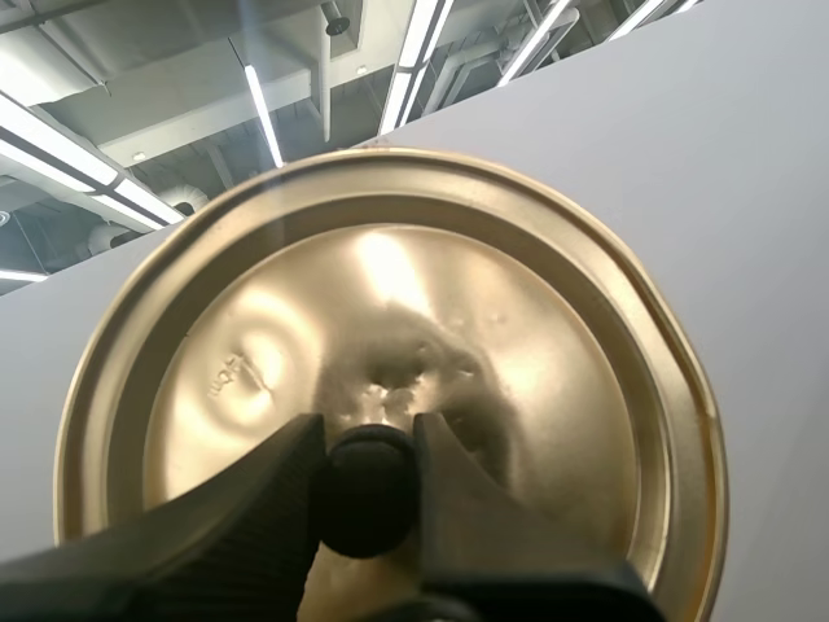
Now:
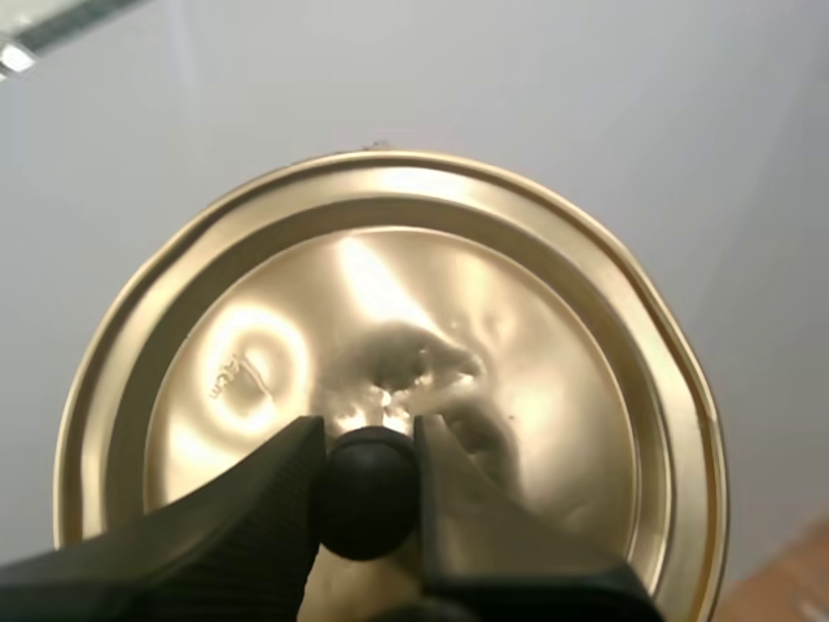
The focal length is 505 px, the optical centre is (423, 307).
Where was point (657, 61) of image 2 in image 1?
[724, 262]
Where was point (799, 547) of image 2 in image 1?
out of view
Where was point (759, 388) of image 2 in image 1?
out of view
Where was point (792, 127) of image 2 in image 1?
out of view
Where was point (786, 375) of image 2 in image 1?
out of view
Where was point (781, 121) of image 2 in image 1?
out of view
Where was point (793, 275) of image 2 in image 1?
out of view
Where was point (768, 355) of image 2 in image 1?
out of view
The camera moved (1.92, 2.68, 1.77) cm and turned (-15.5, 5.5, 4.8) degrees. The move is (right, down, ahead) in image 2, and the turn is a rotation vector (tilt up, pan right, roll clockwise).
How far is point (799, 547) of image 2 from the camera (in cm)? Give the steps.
Match in image 1: out of view, so can't triangulate
Depth ≈ 58.1 cm
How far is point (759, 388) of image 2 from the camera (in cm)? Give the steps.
Match in image 1: out of view, so can't triangulate
Depth ≈ 55.2 cm
